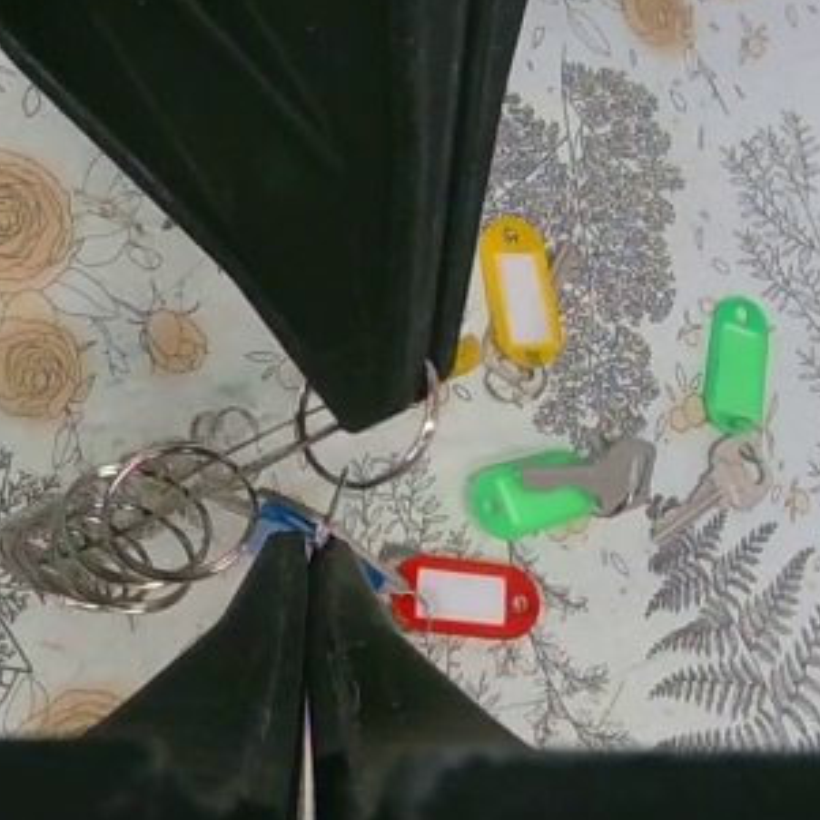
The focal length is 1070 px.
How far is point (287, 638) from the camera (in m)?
0.104
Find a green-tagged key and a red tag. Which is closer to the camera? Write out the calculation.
Green-tagged key: at (736, 358), depth ≈ 35.7 cm
Red tag: at (464, 597), depth ≈ 31.3 cm
Compare the depths: 31.3 < 35.7
Closer: red tag
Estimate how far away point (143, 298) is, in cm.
29.6
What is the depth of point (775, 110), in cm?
38.1
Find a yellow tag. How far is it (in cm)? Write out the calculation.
Position in the image: (513, 254)
Endpoints: (506, 218), (534, 365)
Size in the image = √((534 − 506)² + (365 − 218)²) = 150 px
Physical size ≈ 4.8 cm
Distance from the camera = focal length × physical size ÷ size in the image = 1070 × 4.8 ÷ 150 = 34.2 cm
